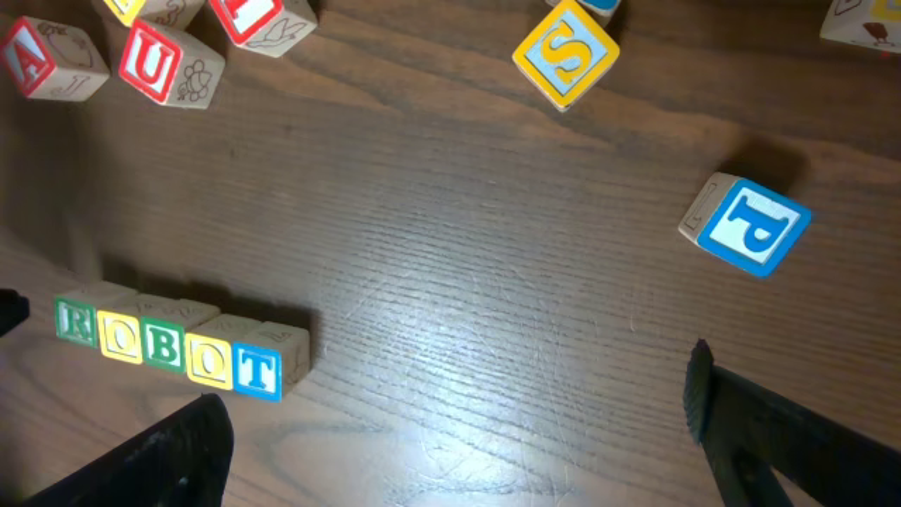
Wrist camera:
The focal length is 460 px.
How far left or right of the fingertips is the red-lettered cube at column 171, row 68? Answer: It comes to 12.9 cm left.
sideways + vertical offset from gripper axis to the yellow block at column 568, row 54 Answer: Move the gripper 4.5 cm right and 6.8 cm up.
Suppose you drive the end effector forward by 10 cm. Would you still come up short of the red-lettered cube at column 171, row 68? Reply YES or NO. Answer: YES
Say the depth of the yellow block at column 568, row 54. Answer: The depth is 17.0 cm.
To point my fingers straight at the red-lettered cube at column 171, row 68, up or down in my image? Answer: Up, in the image.
